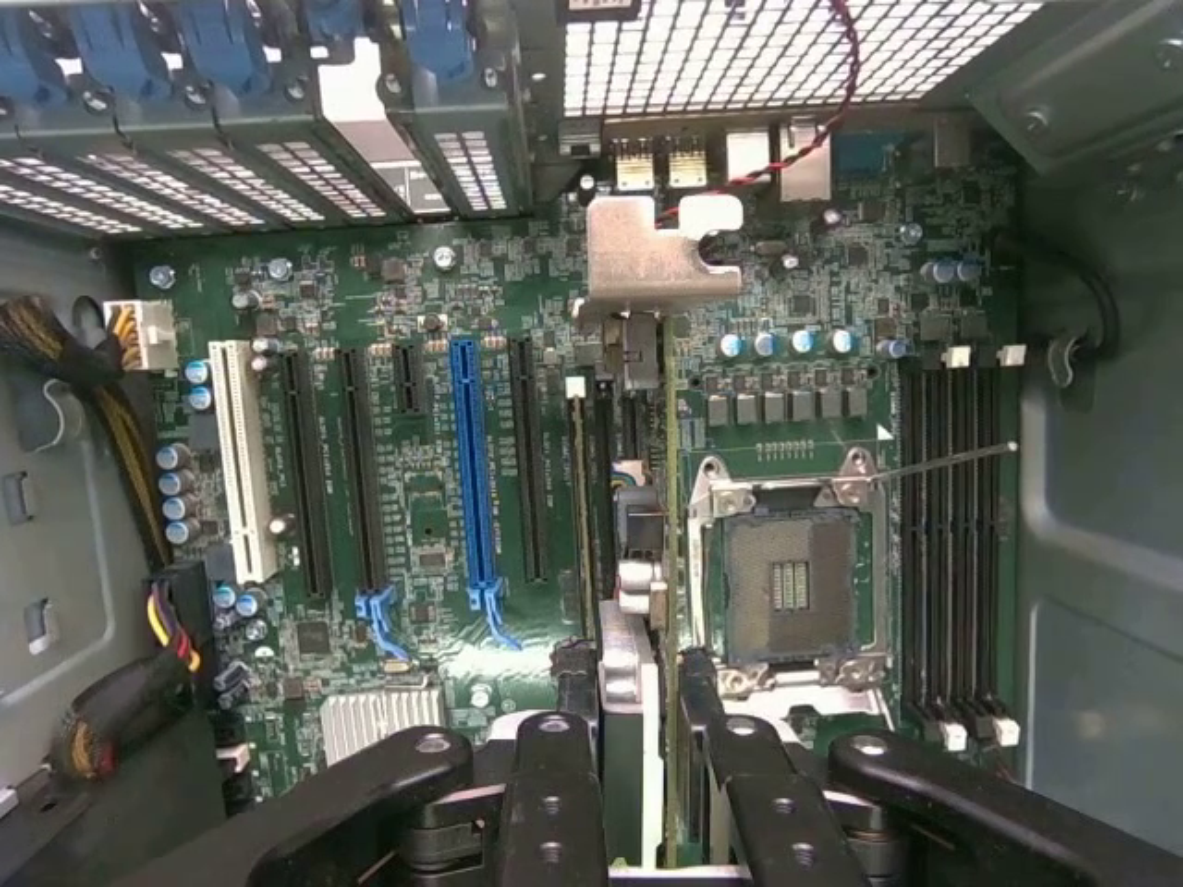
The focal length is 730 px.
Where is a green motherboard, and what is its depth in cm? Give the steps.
Location: (433, 461)
Opposite edges: (185, 523), (1016, 396)
Span in the image = sqrt((1016 - 185)^2 + (523 - 396)^2) = 841 px
Actual span ≈ 31.5 cm
Distance = focal length * actual span / span in the image = 730 * 31.5 / 841 = 27.3 cm
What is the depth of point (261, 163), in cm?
17.9
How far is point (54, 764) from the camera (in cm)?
20.8
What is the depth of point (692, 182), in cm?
24.8
